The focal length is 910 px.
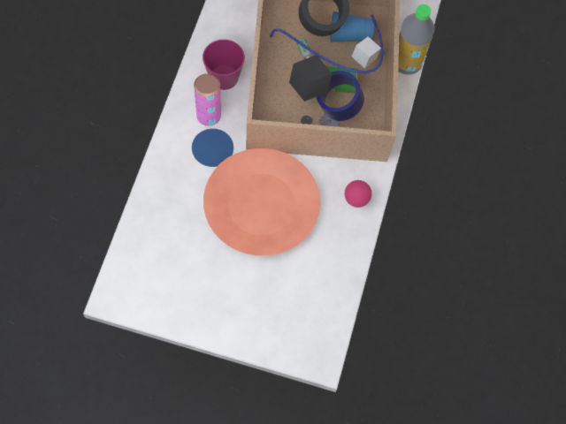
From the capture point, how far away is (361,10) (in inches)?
81.05

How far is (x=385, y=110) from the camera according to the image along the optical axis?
1952 millimetres

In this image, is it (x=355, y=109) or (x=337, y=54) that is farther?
(x=337, y=54)

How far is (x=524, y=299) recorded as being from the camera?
2.68 m

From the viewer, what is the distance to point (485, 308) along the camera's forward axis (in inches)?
104.74

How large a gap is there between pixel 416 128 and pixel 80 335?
47.70 inches

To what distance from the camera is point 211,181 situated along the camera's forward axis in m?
1.86

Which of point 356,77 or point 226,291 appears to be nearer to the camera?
point 226,291

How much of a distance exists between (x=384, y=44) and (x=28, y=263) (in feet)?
4.15

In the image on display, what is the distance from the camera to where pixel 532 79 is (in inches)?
116.82

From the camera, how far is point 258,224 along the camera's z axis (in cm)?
184.6

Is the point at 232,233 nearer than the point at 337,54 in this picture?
Yes

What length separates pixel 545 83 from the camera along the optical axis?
296.4 cm

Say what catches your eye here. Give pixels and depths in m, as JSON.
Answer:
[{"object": "cup", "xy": [353, 28], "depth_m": 1.971}]

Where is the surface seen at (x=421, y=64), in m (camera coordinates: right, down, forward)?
(0.302, -0.324, 1.981)

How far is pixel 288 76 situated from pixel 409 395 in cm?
105.1

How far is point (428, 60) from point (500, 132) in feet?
1.11

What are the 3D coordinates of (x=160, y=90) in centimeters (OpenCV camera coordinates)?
(-39.0, -38.7, 288.9)
